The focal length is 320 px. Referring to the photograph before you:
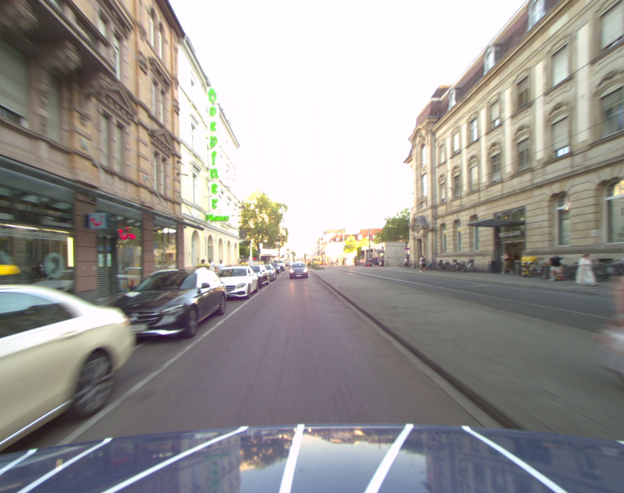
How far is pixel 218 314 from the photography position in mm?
9383

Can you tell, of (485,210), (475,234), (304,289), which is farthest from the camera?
(475,234)

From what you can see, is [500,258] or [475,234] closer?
[500,258]

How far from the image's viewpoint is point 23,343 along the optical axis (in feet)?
9.02

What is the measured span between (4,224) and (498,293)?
16.6 metres

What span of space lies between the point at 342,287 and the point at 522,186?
1741cm

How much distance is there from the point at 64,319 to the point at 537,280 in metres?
22.7

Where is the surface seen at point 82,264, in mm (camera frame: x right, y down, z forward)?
(-7400, 577, 10037)

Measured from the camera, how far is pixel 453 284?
1874cm

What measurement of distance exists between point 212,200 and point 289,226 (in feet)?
151

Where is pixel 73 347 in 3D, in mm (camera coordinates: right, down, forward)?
(-2394, 1014, 3086)

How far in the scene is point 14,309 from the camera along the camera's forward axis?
2.73 metres

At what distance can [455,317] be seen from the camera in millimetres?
7804

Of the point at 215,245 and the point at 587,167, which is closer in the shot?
the point at 587,167

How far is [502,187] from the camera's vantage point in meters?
27.4

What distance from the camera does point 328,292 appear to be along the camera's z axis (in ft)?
53.0

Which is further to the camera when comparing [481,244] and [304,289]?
[481,244]

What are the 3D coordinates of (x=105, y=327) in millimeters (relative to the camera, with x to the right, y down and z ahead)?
(-2541, 991, 3797)

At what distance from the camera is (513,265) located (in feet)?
99.7

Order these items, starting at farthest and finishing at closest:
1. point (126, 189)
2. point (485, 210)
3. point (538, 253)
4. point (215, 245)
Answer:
1. point (485, 210)
2. point (215, 245)
3. point (538, 253)
4. point (126, 189)

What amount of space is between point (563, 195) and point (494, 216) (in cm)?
668

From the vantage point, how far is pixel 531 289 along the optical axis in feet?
48.5

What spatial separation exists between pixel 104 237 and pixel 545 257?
84.1 ft
